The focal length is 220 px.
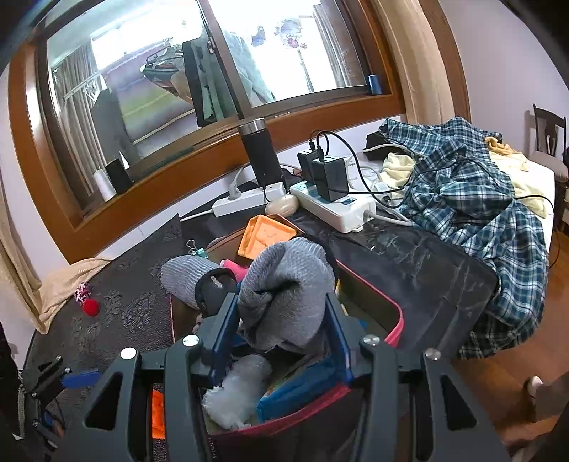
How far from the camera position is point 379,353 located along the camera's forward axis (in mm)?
66

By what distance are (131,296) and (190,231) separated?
219 millimetres

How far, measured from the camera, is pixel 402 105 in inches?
33.13

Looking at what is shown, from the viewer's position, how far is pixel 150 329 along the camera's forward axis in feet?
0.901

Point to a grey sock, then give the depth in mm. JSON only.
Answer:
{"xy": [285, 284], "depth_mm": 95}

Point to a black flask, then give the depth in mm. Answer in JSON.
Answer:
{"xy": [261, 156], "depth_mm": 491}

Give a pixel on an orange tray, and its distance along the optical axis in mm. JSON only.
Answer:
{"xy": [265, 236], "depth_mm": 261}

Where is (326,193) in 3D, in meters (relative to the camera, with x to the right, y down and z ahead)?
(0.075, -0.078, 0.340)

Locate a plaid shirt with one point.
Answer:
(473, 199)

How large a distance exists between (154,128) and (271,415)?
1.824 meters

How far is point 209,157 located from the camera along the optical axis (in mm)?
614

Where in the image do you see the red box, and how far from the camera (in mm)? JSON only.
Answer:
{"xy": [397, 329], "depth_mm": 127}

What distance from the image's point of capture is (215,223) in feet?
1.664

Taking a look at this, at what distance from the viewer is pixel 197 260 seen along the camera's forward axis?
0.707ft

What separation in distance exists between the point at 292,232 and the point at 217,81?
81.1 cm

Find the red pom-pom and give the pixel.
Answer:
(91, 306)

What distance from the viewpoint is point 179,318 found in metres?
0.219

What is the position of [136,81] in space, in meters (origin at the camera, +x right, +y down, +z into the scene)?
(-1.106, -1.237, 1.054)

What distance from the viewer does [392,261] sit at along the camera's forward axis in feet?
0.816

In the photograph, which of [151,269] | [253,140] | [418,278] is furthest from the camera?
[253,140]

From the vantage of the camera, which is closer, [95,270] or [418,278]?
[418,278]

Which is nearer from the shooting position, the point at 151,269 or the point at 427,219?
the point at 427,219

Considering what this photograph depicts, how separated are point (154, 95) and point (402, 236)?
185.4 centimetres
